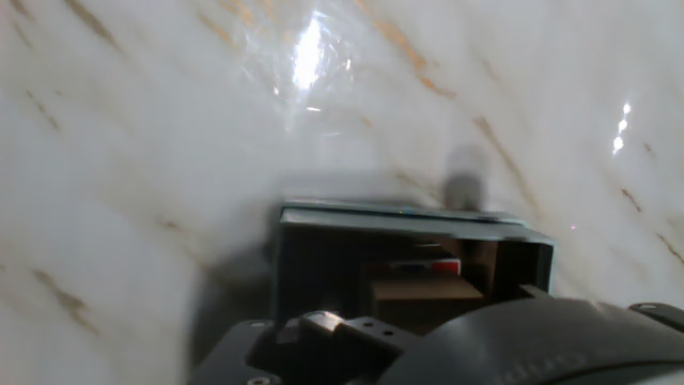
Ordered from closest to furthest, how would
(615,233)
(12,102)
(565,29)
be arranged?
(12,102), (565,29), (615,233)

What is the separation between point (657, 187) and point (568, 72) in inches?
4.09

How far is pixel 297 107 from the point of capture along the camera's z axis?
1.005 ft

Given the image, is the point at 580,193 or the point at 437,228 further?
the point at 580,193

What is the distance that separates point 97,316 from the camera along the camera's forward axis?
311 mm

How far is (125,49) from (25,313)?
0.583 ft

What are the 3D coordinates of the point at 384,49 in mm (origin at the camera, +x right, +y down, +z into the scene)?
(22, -92, 307)

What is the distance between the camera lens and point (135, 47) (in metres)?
0.293

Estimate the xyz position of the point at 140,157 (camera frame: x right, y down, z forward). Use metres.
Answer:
(-0.129, -0.023, 0.301)

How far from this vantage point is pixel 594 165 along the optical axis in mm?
329

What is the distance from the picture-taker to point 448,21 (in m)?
0.308

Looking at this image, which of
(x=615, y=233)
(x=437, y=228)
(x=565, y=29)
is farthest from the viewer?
(x=615, y=233)

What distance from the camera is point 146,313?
1.030 feet

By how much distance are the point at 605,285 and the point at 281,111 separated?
254 millimetres

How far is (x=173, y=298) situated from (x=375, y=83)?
0.624 feet

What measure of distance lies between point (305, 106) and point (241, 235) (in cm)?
9.3

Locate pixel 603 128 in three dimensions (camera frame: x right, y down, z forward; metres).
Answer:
(0.171, -0.044, 0.326)

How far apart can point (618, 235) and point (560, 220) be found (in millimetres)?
44

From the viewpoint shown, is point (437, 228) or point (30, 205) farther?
point (30, 205)

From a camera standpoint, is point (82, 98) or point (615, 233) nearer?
point (82, 98)

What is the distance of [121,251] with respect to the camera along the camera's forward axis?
30.7 cm

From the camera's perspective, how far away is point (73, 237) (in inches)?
11.95

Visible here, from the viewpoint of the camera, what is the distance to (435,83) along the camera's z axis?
312 millimetres
